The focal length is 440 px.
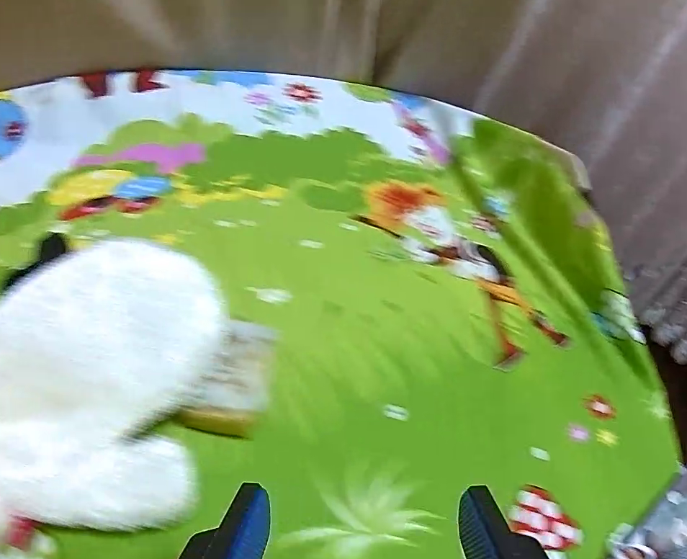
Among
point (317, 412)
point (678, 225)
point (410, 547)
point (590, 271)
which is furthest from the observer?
point (678, 225)

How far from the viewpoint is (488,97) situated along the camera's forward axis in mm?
645

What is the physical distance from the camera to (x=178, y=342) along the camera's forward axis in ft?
0.734

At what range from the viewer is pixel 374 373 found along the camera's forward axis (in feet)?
0.995

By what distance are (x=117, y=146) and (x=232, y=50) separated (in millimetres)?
183

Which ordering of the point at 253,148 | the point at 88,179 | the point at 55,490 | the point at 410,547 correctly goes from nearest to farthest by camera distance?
the point at 55,490 < the point at 410,547 < the point at 88,179 < the point at 253,148

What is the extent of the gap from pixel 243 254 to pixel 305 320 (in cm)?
8.3

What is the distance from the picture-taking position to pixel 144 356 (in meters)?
0.214

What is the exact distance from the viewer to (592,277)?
0.434 m

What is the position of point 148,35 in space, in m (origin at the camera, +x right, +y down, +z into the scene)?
(-0.219, -0.293, 0.422)

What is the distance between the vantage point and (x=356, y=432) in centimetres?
26.5

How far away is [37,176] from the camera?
37.9 centimetres

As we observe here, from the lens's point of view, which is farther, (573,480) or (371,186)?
(371,186)

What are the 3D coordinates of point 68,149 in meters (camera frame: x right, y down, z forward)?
(-0.304, -0.163, 0.418)

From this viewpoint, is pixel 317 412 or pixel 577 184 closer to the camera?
pixel 317 412

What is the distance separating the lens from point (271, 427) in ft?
0.827

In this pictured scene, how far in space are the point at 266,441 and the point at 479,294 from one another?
252 mm

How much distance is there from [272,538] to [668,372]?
6.278ft

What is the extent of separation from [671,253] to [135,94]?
1.241 m

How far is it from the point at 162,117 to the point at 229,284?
10.83 inches

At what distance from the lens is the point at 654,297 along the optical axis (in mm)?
1502

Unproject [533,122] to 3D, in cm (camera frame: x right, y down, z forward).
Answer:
(29.5, -26.6, 63.6)

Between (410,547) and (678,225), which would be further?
(678,225)
